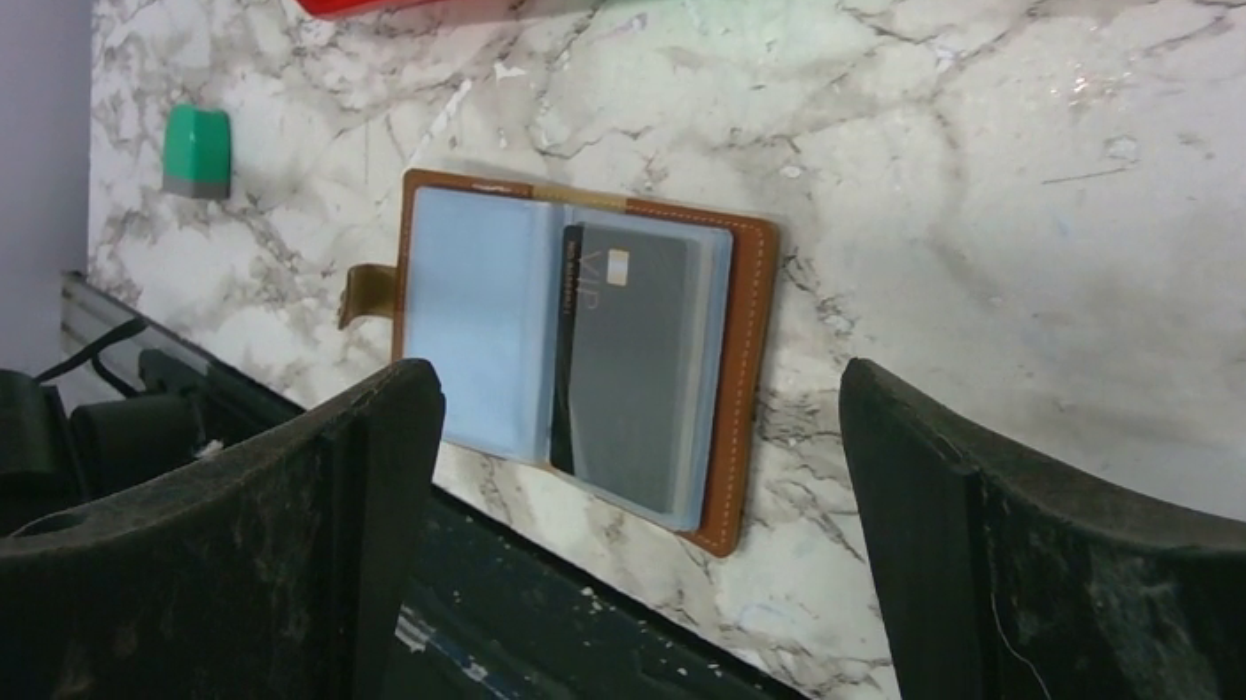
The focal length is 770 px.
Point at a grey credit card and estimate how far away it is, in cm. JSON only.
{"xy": [624, 355], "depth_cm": 24.5}
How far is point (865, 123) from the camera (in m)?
0.206
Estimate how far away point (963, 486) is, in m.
0.087
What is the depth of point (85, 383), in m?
0.566
